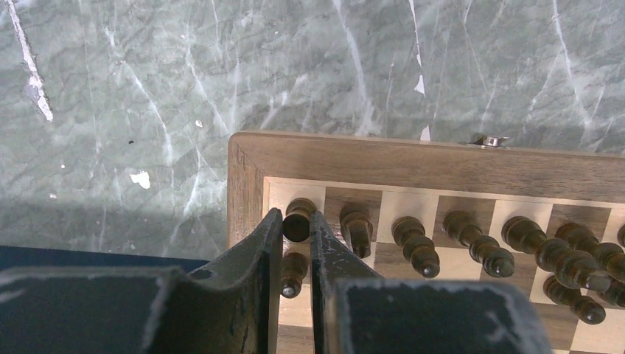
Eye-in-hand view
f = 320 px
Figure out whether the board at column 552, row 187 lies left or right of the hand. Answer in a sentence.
The lateral correction needed for the board at column 552, row 187 is to the right.
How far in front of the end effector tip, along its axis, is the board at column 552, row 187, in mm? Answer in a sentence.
The fingertips would draw level with the board at column 552, row 187 after a forward move of 22 mm.
